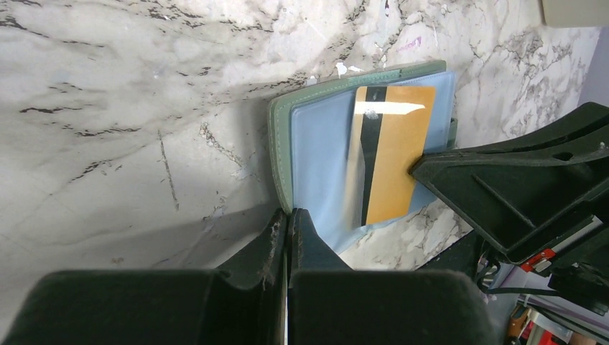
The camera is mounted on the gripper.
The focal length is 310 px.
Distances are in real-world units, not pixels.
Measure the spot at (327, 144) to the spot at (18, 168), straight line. Estimated: 11.3 cm.
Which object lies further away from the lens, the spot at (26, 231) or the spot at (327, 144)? The spot at (327, 144) is the more distant one.
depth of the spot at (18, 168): Roughly 8.7 cm.
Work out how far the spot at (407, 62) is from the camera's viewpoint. 19.2 cm, roughly.
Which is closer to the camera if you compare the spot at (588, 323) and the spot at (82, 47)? That would be the spot at (82, 47).
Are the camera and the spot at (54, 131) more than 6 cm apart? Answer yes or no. yes
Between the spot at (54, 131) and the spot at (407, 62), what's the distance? About 18.0 cm, straight-line.
